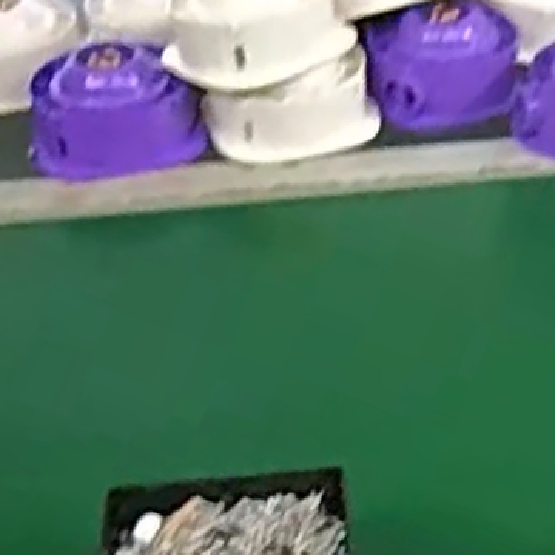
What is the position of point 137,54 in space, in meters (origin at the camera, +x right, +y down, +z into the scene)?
(-0.111, -0.178, 0.950)

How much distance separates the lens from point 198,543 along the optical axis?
0.540 metres

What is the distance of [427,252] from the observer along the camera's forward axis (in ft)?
3.425

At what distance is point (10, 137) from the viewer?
105.5 centimetres

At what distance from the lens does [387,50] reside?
0.960 meters

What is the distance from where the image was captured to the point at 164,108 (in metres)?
0.940

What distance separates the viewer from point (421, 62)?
37.27 inches

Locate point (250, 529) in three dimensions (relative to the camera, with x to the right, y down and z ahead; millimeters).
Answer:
(-13, 120, 537)

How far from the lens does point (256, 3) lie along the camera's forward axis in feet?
2.935

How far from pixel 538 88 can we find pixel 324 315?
0.284 meters

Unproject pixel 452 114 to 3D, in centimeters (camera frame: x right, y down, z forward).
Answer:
(14.6, -13.5, 95.1)

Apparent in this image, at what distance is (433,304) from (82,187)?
13.29 inches

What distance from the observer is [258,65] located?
90.2cm

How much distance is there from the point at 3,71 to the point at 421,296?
0.416 meters

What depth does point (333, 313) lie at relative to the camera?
40.94 inches

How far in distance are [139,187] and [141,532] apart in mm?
408
